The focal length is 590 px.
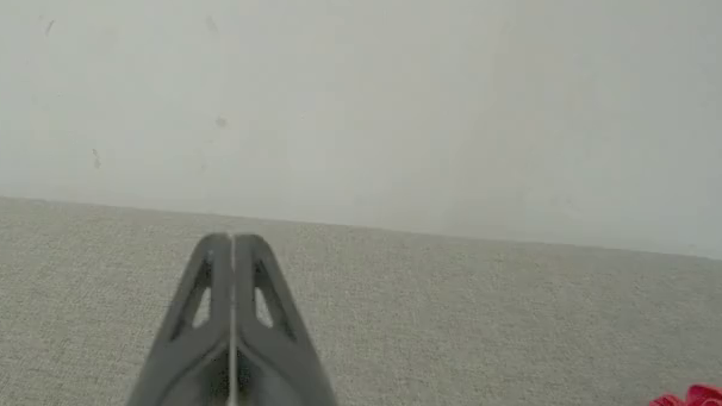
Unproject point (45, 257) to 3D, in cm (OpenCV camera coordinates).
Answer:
(-19.6, 3.6, 34.0)

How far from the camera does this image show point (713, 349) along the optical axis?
35.6 cm

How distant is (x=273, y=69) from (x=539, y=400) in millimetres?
334

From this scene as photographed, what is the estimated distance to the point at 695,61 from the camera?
0.521m

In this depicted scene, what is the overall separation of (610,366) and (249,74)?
0.345 metres

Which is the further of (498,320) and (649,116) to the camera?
(649,116)

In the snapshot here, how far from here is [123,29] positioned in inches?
18.91

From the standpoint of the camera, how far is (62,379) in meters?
0.262

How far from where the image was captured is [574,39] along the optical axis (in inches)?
19.98

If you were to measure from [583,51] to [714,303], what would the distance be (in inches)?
8.55

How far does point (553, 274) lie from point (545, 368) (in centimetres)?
9.3

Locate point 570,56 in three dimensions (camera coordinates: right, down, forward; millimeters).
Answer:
(167, -120, 515)

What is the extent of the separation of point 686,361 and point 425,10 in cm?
30.1

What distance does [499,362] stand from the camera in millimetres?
322

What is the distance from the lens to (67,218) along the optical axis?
15.09 inches

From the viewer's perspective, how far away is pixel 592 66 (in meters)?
0.520

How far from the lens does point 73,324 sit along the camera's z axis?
0.964 feet

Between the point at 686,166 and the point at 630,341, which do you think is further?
the point at 686,166

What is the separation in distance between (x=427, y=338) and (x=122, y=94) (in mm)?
359

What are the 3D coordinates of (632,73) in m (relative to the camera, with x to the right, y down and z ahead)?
(0.217, -0.107, 0.524)

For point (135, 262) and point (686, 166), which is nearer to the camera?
point (135, 262)
